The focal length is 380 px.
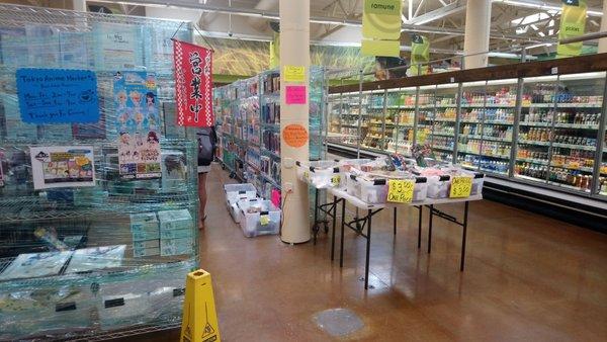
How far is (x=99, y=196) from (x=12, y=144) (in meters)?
0.60

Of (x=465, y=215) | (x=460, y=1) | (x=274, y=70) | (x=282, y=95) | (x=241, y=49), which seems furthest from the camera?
(x=241, y=49)

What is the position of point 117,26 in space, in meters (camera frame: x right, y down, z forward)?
(-1.21, -0.94, 2.48)

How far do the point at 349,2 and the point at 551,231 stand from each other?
35.3 feet

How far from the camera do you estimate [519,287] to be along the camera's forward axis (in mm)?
3672

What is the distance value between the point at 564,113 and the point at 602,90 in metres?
0.59

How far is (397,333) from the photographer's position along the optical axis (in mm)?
2914

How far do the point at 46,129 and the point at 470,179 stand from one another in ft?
11.5

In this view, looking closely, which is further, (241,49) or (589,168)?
(241,49)

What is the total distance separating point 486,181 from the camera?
7.21 m

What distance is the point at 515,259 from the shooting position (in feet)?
14.3

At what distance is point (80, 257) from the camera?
8.95ft

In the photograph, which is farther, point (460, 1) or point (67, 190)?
point (460, 1)

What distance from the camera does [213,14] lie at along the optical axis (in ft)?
46.7

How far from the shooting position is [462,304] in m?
3.36

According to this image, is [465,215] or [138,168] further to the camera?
[465,215]

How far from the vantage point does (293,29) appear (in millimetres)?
4332

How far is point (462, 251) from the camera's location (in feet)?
13.1

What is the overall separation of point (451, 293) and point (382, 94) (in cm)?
815

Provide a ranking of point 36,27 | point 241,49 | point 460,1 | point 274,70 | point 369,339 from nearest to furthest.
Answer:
point 36,27 < point 369,339 < point 274,70 < point 460,1 < point 241,49

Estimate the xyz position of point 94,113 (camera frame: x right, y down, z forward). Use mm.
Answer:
(-1358, -372, 2463)

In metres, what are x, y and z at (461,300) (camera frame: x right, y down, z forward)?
(1.43, 1.17, 3.43)

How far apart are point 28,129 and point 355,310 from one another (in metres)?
2.77
